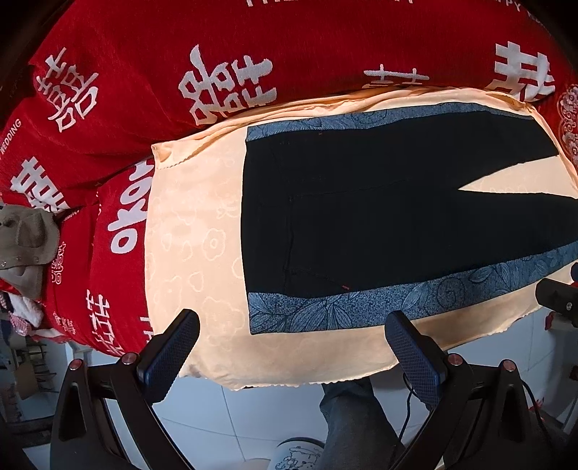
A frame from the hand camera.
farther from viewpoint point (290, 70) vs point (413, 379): Point (290, 70)
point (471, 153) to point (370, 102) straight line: 7.8 inches
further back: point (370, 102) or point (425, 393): Point (370, 102)
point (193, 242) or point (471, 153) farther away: Point (193, 242)
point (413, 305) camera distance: 8.4 inches
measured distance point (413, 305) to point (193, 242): 13.2 inches
